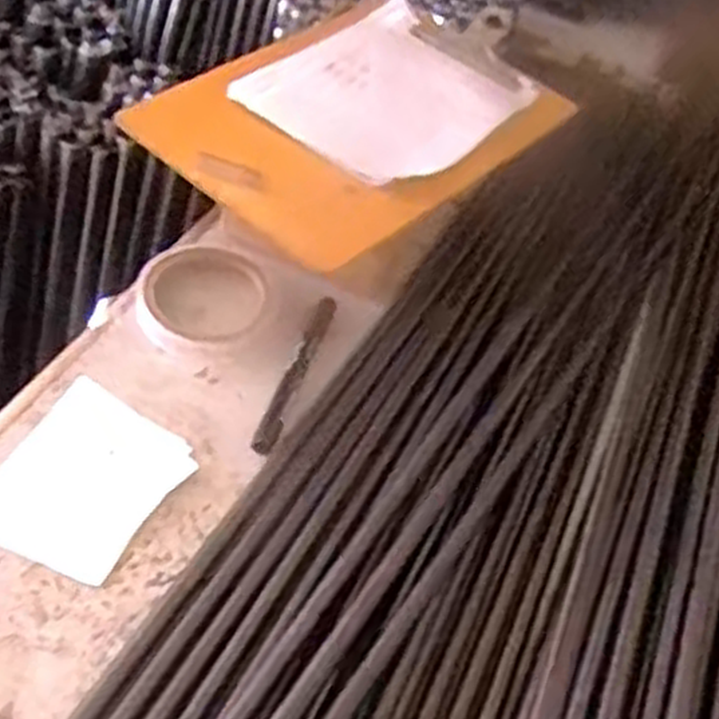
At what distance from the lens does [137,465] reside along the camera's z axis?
1.889 ft

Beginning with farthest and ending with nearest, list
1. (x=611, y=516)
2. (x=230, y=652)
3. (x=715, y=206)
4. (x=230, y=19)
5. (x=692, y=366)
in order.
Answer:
(x=230, y=19), (x=715, y=206), (x=692, y=366), (x=611, y=516), (x=230, y=652)

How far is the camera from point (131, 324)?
63.8 cm

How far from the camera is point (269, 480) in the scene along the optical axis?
1.922 ft

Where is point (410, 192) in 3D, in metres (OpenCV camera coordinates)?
(0.033, -0.108, 0.618)

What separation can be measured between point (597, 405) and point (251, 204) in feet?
0.87

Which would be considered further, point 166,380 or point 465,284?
point 465,284

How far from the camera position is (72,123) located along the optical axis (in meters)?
0.91

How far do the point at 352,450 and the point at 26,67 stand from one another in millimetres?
563

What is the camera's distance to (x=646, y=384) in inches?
25.99

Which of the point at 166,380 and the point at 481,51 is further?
the point at 481,51

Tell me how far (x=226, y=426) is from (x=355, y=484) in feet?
0.31

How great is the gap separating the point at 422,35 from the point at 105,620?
48.4cm

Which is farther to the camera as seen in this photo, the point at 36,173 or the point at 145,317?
the point at 36,173

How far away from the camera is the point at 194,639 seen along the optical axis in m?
0.51

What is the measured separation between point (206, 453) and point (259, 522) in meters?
0.06

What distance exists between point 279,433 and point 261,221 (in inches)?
5.27

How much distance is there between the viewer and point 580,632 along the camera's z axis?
536 mm

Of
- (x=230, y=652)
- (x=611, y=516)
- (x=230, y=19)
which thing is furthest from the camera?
(x=230, y=19)

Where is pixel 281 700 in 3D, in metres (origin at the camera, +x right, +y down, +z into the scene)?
(-0.039, 0.170, 0.476)

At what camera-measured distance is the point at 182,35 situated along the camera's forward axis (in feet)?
3.11

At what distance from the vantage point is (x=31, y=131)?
88.1cm

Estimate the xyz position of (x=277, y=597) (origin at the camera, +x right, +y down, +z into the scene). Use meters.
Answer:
(-0.045, 0.131, 0.524)
